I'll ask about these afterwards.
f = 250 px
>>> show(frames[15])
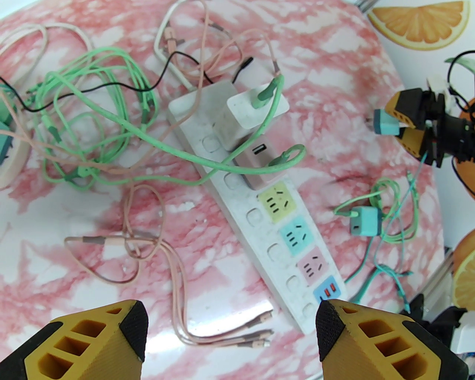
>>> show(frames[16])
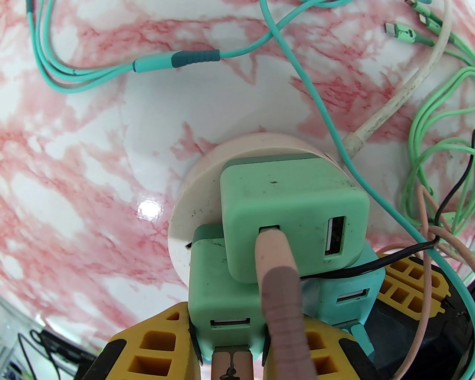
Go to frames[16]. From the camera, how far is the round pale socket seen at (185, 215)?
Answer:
0.107 metres
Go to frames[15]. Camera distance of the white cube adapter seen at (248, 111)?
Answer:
0.198 metres
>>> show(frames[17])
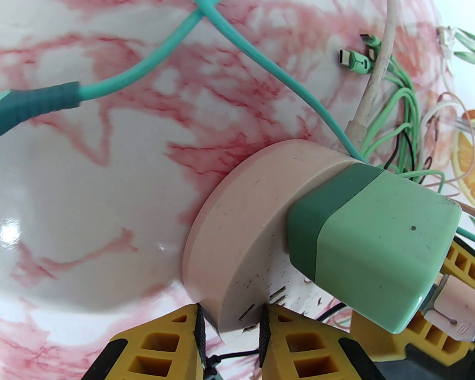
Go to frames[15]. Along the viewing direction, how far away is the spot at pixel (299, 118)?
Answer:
0.318 metres
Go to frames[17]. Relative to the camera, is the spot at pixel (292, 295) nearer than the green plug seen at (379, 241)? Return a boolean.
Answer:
false
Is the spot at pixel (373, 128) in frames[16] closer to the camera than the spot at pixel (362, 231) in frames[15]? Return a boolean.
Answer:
true
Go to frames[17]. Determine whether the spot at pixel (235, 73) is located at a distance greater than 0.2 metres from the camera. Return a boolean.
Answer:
false
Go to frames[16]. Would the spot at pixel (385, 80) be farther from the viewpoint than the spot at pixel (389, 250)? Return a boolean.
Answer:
false
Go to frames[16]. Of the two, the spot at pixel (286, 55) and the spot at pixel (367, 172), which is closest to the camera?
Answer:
the spot at pixel (286, 55)
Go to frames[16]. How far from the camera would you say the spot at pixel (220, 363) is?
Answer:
0.066 metres
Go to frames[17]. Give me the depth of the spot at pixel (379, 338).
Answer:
0.068 metres
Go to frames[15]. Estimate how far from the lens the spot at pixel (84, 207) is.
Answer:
0.225 metres
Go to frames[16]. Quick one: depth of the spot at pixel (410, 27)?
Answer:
0.096 metres
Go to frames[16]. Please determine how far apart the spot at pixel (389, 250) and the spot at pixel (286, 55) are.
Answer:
0.146 metres
